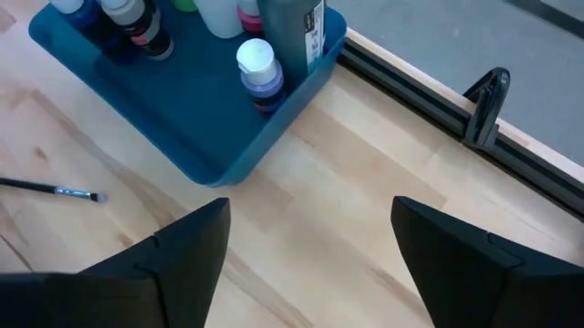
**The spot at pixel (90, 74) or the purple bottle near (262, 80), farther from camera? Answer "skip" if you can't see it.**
spot at pixel (90, 74)

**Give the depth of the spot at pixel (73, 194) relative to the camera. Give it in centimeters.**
30

